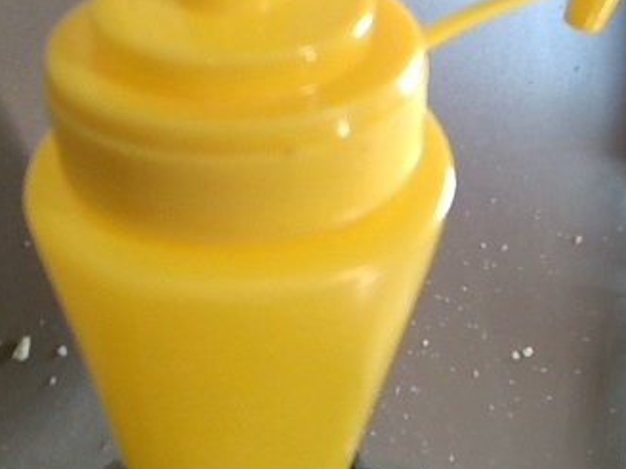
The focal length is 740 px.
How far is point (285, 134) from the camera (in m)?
0.064
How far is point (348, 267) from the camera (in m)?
0.067
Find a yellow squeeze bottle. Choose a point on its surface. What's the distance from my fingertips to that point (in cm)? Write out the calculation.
Where the fingertips would meet: pixel (282, 431), depth ≈ 16.4 cm
Yellow squeeze bottle: pixel (239, 183), depth ≈ 6.4 cm
Forward = object depth − fingertip depth = 6.4 − 16.4 = -10.0 cm
Right of the fingertips ≈ 0.3 cm
Down from the fingertips ≈ -5.8 cm
Total distance = √(forward² + right² + down²) = √((-10.0)² + 0.3² + (-5.8)²) = 11.6 cm
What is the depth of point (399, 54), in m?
0.072
